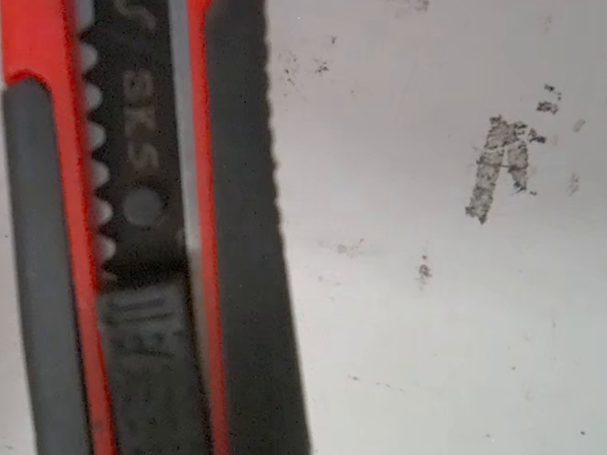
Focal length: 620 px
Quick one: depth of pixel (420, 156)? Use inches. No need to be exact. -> 12 inches.
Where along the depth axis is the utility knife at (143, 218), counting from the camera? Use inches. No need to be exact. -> 3 inches.
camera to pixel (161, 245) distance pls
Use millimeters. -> 70 millimeters.
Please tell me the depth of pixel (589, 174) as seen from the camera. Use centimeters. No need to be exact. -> 30 centimeters.
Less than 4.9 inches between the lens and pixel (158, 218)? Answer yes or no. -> Yes.
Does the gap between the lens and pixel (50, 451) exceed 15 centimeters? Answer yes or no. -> No.
